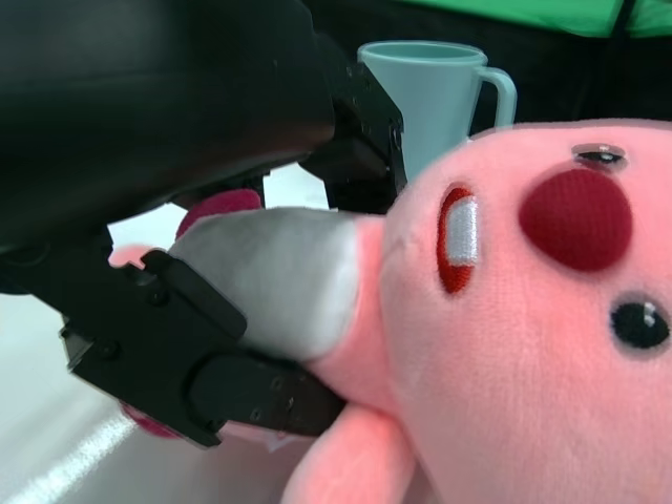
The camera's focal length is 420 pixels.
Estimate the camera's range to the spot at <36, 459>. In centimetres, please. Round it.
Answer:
~14 centimetres
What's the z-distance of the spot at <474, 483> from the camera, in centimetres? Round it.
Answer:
~7 centimetres
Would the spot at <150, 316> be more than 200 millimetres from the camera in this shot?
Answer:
No
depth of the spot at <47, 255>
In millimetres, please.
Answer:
~66 millimetres
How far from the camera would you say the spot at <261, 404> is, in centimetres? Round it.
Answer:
~8 centimetres
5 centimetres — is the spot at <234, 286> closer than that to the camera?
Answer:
No
